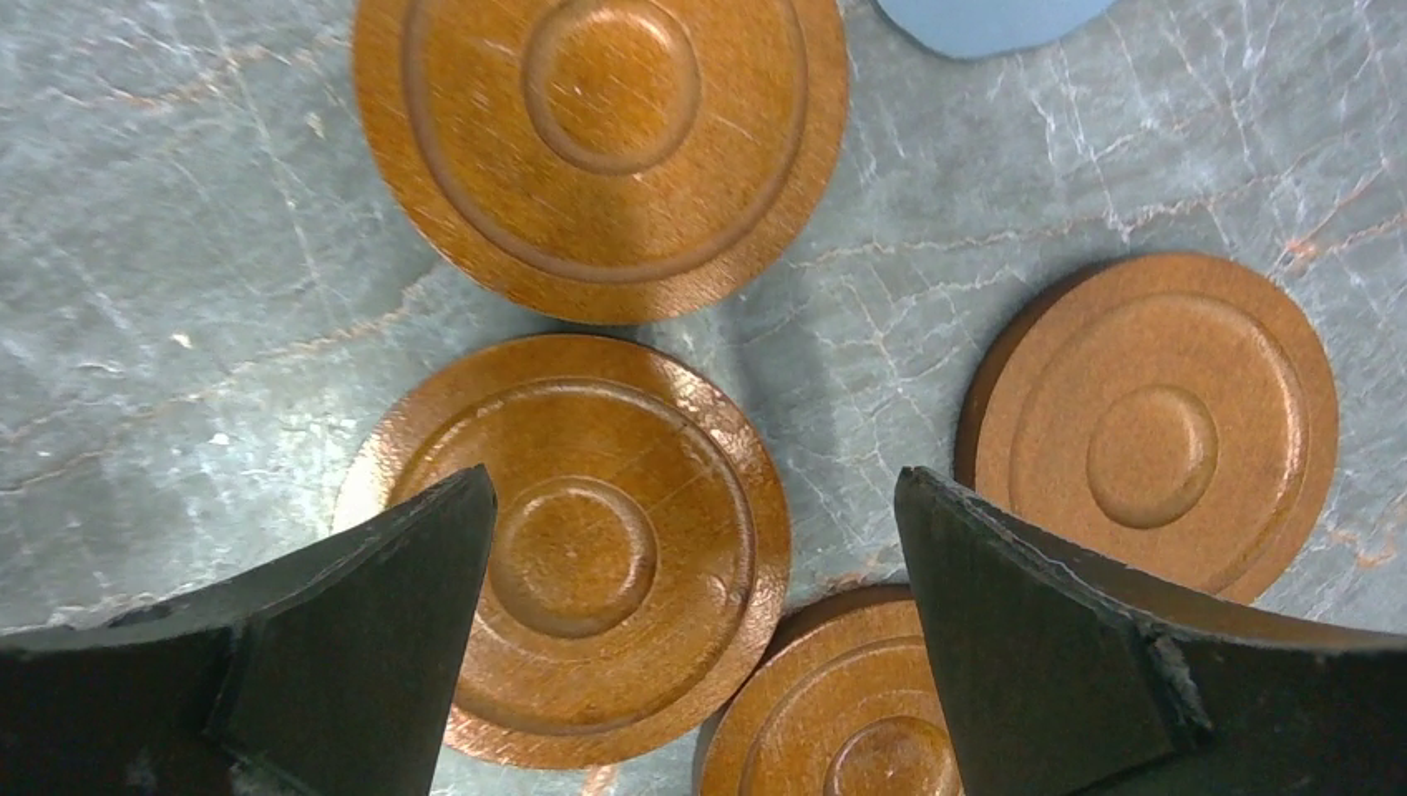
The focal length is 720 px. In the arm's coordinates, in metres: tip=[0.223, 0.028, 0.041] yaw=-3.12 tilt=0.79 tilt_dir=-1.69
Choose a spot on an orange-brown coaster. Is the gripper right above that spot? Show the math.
Orange-brown coaster: pixel (642, 534)
Spot straight below the gripper: (677, 457)
Offset right in the image ≈ -0.008 m
Offset up in the image ≈ -0.021 m
Image right, in the arm's axes = (cos(yaw), sin(yaw)) = (cos(-3.12), sin(-3.12)) = (-1.000, -0.022)
Image up, in the arm's axes = (-sin(yaw), cos(yaw)) = (0.022, -1.000)
Move = offset right × image right + offset up × image up = -0.008 × (-1.000, -0.022) + (-0.021) × (0.022, -1.000) = (0.008, 0.021) m
Target = tip + move = (0.223, 0.028) + (0.008, 0.021) = (0.231, 0.049) m
Distance to move = √(0.008² + 0.021²) = 0.022 m
Lined up (within 0.02 m)? 0.022 ≥ 0.02, so no
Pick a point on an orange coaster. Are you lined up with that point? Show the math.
Orange coaster: pixel (603, 133)
Spot straight below the gripper: (677, 457)
Offset right in the image ≈ -0.017 m
Offset up in the image ≈ 0.075 m
Image right, in the arm's axes = (cos(yaw), sin(yaw)) = (cos(-3.12), sin(-3.12)) = (-1.000, -0.022)
Image up, in the arm's axes = (-sin(yaw), cos(yaw)) = (0.022, -1.000)
Move = offset right × image right + offset up × image up = -0.017 × (-1.000, -0.022) + 0.075 × (0.022, -1.000) = (0.019, -0.075) m
Target = tip + move = (0.223, 0.028) + (0.019, -0.075) = (0.242, -0.047) m
Distance to move = √(0.019² + (-0.075)²) = 0.077 m
Lined up (within 0.02 m)? 0.077 ≥ 0.02, so no
